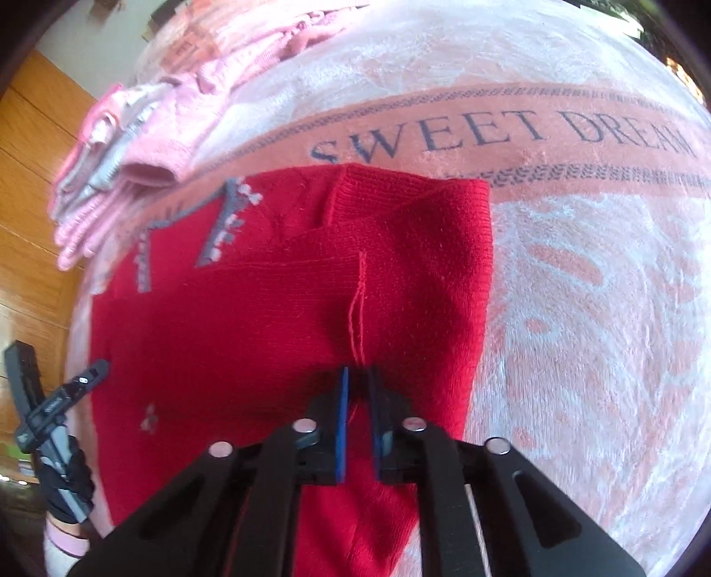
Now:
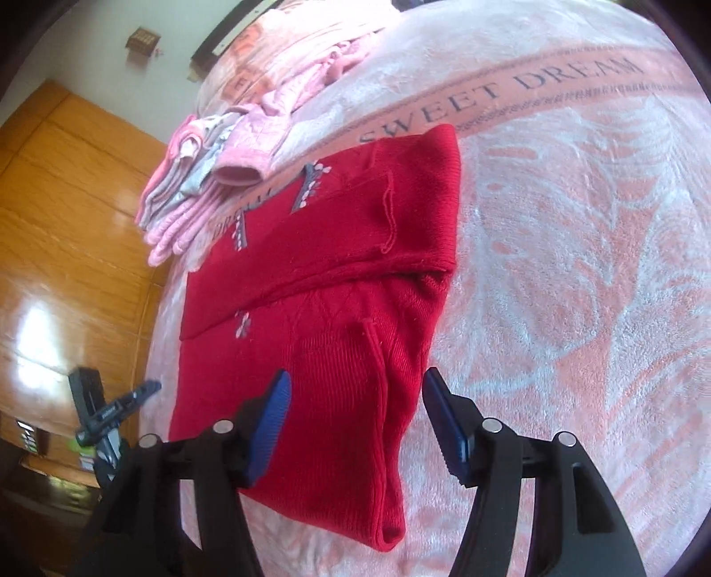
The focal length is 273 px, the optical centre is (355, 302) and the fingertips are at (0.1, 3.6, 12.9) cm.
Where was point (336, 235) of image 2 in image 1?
[264, 341]
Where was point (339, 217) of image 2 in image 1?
[267, 312]
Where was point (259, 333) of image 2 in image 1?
[165, 439]
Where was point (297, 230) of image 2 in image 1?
[204, 304]
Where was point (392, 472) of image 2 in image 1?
out of view
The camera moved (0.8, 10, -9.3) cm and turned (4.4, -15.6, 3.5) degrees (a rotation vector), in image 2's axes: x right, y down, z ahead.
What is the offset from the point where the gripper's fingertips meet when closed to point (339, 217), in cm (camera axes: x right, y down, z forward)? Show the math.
In image 1: (267, 312)
Lens distortion: small
With the camera's turn undone = (267, 312) rotated by (-4.4, 15.6, -3.5) degrees = (345, 335)
Disparity in y = 335 - 217 = 118 px
Pixels from centre = 335 - 302 = 33 px
Depth = (focal length · move down - pixels from centre · move ahead) / disparity = (273 · 10 - 33 · (-9.3)) / 118 = (2730 - (-306.9)) / 118 = 3036.9 / 118 = 25.7 cm
Right of the camera ≈ -1.6 cm
Down from the camera ≈ -8.4 cm
Offset = (right, down, depth) - fingertips = (-1.6, -8.4, 25.7) - (0.1, 3.6, 12.9) = (-1.7, -12.0, 12.8) cm
Would closing now pinch that exact spot? no
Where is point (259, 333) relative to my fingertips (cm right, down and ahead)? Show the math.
In image 1: (165, 439)
Lens distortion: too large to triangulate
Depth by eye ≈ 27.5 cm
Right of the camera ≈ -10.1 cm
Down from the camera ≈ 3.3 cm
Offset = (right, down, depth) - fingertips = (-10.1, 3.3, 27.5) - (0.1, 3.6, 12.9) = (-10.2, -0.3, 14.6) cm
Would closing now pinch that exact spot? no
